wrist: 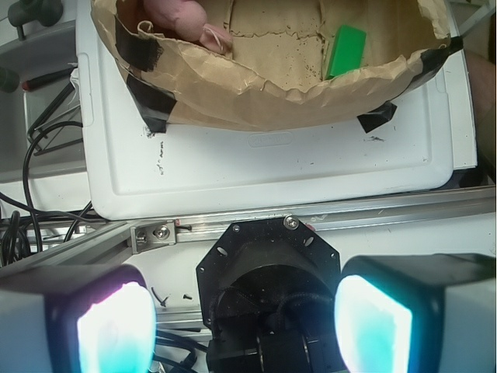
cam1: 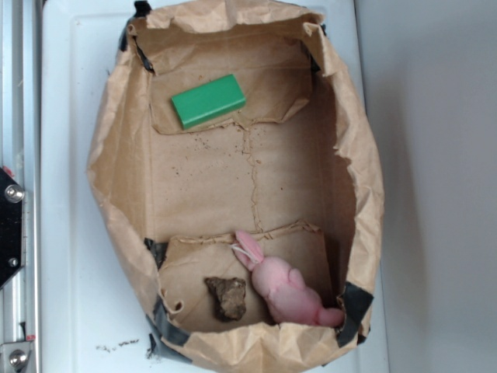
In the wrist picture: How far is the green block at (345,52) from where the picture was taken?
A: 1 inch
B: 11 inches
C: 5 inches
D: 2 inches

B

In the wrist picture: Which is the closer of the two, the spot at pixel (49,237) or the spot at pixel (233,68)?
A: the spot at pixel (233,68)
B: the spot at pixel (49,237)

A

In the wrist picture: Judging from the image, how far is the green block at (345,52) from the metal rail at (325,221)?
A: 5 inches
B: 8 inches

B

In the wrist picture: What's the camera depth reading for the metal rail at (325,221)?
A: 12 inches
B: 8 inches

A

